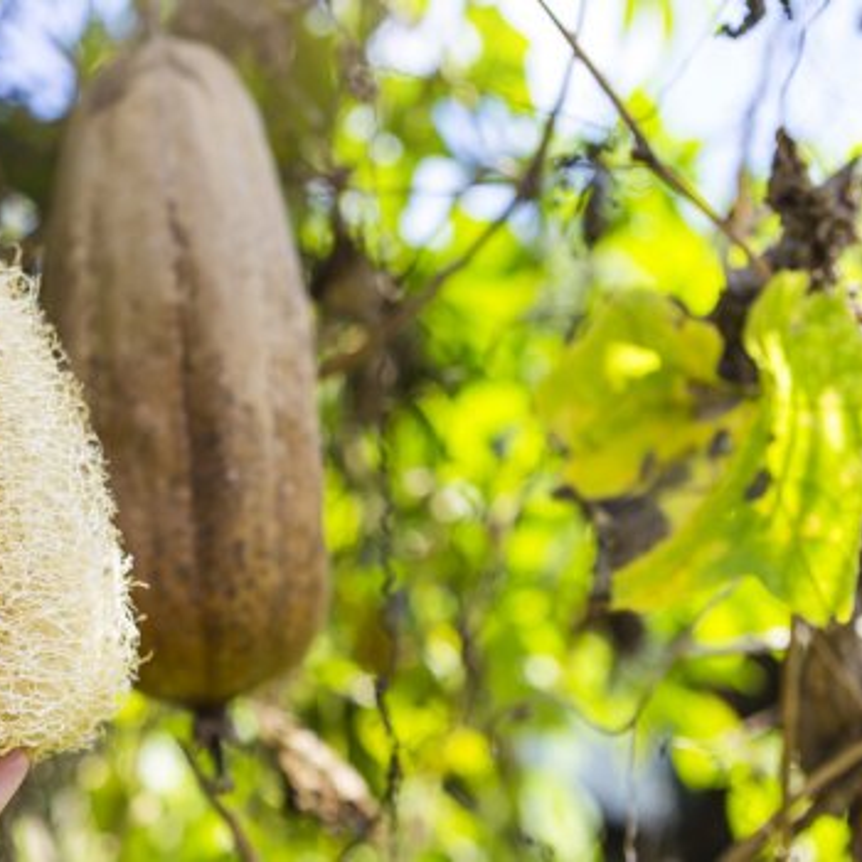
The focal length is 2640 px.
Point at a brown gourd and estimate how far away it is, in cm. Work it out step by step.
Location: (195, 368)
Edge pixels: (146, 43), (240, 693)
Span in pixels = √((240 − 146)² + (693 − 43)²) = 657 px
Physical span ≈ 23.2 cm
Depth = focal length × physical span / span in pixels = 2640 × 23.2 / 657 = 93.2 cm
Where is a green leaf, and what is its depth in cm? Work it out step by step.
Location: (786, 469)
Edge pixels: (690, 604), (850, 316)
Span in pixels = √((850 − 690)² + (604 − 316)²) = 329 px
Physical span ≈ 10.5 cm
Depth = focal length × physical span / span in pixels = 2640 × 10.5 / 329 = 84.3 cm
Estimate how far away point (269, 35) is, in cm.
115.3
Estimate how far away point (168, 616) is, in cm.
92.4
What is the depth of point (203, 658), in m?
0.942
